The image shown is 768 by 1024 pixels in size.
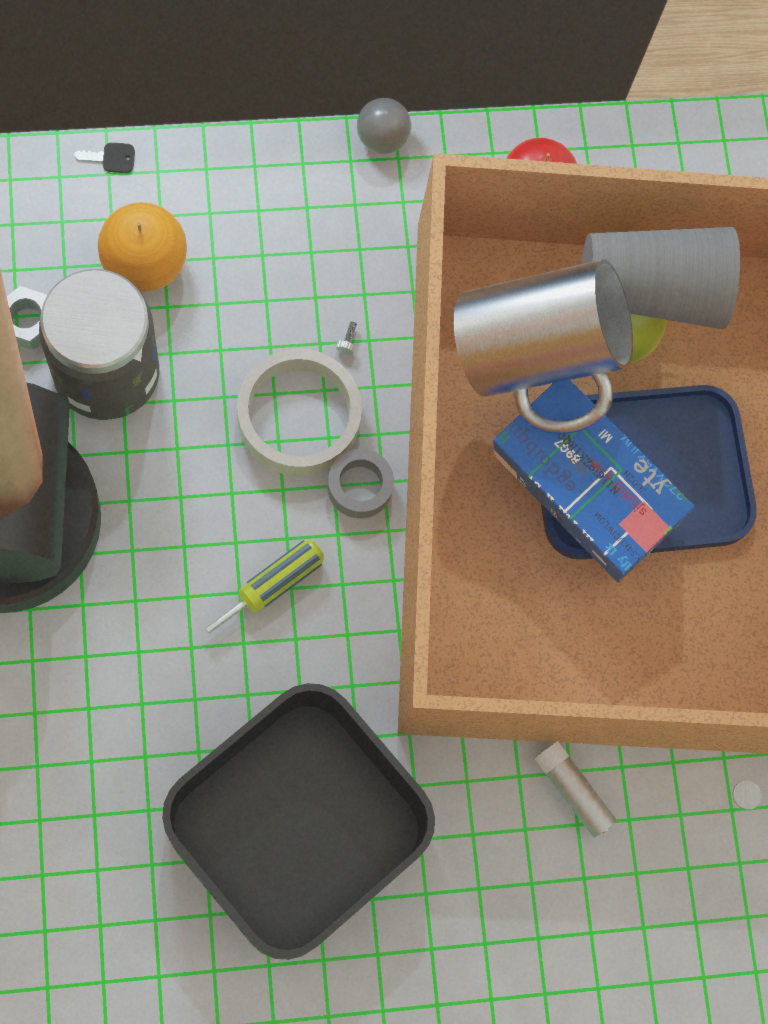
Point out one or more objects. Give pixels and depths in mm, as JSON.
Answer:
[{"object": "bolt", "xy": [347, 343], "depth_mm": 1306}, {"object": "mug", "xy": [546, 337], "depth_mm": 1158}]

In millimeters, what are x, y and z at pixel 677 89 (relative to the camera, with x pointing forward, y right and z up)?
(2207, 375, 540)

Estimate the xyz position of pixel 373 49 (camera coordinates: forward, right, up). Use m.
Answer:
(1.948, -0.012, 0.522)

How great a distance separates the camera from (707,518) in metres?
1.299

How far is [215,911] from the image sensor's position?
120.1 centimetres

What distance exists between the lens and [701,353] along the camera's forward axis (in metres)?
1.338

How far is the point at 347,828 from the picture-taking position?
4.003 feet

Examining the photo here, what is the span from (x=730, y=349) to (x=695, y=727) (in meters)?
0.332

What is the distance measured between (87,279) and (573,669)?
44.7cm

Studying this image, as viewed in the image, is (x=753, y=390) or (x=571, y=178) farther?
(x=753, y=390)

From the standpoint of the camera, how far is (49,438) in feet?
3.783

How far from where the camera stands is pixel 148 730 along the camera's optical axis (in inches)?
48.47

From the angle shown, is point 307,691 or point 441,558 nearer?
point 307,691

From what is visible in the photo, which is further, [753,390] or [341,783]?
[753,390]

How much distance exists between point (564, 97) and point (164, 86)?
1.596 feet

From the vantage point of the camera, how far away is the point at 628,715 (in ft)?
3.733

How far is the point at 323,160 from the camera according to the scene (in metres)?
1.361

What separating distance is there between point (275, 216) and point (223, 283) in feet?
0.228
